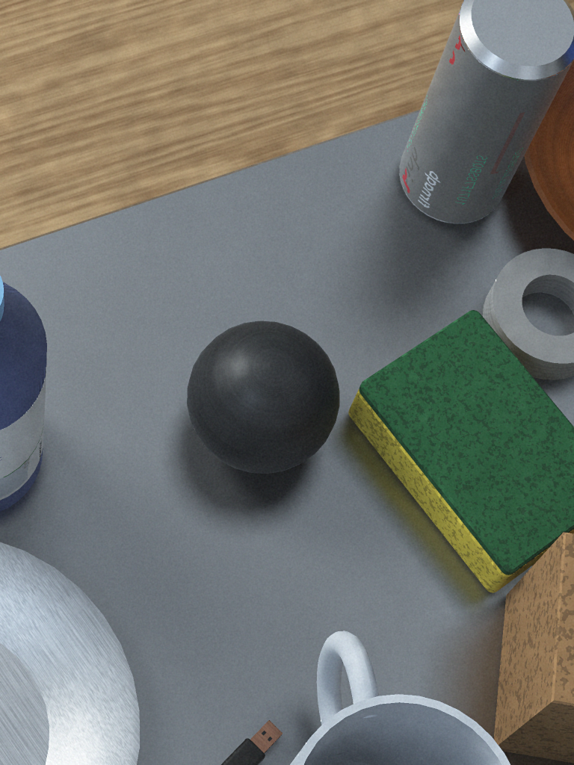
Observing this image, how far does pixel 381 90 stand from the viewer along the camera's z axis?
1.97 metres

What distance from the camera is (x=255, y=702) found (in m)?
0.73

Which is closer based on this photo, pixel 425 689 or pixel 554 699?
pixel 554 699

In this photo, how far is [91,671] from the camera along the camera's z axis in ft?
2.35

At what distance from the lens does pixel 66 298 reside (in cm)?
79.6

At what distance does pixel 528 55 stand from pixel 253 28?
1.29m

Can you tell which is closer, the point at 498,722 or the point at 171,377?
the point at 498,722

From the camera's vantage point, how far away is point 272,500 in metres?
0.77

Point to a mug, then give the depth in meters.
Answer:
(386, 720), 0.653 meters

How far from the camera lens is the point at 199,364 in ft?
2.43

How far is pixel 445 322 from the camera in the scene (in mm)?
819

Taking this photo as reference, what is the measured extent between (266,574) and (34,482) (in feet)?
0.36

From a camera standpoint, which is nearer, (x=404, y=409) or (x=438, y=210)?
(x=404, y=409)

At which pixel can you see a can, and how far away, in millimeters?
(486,104), 744 millimeters

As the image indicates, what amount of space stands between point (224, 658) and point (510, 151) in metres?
0.26

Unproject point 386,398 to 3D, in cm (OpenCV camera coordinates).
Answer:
(4.4, 0.7, 76.2)

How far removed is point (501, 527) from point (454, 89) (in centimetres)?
19.1

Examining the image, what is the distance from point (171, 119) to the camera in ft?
6.27

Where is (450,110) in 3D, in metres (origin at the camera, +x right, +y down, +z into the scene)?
(0.072, -0.120, 0.763)
